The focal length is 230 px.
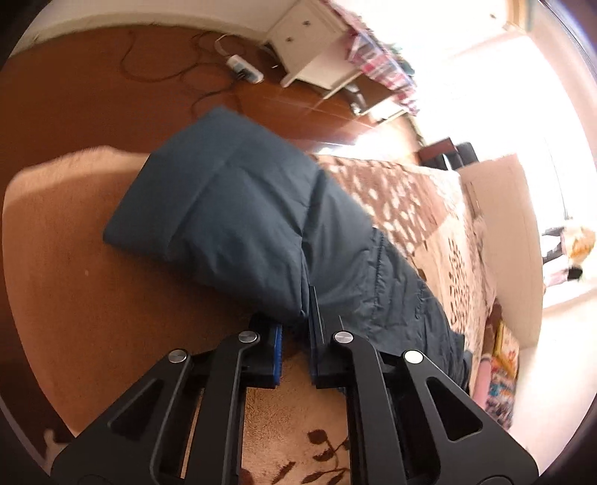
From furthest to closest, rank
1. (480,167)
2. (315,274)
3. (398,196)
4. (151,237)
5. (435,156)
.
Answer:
(435,156) → (480,167) → (398,196) → (315,274) → (151,237)

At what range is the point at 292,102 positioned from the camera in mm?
1131

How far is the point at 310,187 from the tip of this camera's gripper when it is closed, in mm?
71

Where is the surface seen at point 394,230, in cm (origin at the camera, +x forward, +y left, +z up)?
(26.3, -12.0, 1.6)

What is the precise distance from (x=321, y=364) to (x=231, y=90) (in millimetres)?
1187

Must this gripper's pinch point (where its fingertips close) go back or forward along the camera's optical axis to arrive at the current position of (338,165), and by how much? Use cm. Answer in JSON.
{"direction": "forward", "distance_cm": 9.4}

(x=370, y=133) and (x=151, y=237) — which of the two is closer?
(x=151, y=237)

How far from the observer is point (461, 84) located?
6.118 feet

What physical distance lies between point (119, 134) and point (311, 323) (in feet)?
2.91

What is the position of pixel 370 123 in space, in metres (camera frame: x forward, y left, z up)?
(1.778, -0.668, 1.070)

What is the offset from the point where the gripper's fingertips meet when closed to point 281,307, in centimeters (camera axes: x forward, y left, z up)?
(-3.6, 0.6, 0.8)

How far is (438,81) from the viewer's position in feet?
5.99

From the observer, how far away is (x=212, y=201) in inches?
3.87

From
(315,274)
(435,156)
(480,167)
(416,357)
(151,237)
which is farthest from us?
(435,156)

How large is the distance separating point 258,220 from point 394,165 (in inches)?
12.60

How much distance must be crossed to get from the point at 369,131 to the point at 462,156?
182.1cm

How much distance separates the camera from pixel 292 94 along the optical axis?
45.39 inches

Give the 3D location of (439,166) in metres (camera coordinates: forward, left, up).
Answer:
(2.336, -1.781, 0.960)

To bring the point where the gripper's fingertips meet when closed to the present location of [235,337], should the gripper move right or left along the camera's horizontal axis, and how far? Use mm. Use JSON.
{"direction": "left", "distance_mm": 22}

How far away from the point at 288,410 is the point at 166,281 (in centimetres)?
10.2

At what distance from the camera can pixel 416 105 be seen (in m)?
1.46

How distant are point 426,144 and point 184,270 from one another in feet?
12.24

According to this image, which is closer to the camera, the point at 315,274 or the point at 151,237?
the point at 151,237

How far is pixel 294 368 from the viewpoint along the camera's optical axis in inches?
4.89

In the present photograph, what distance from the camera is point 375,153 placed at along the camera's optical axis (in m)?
1.63

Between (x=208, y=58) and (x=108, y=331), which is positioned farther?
(x=208, y=58)

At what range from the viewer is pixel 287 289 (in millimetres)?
97
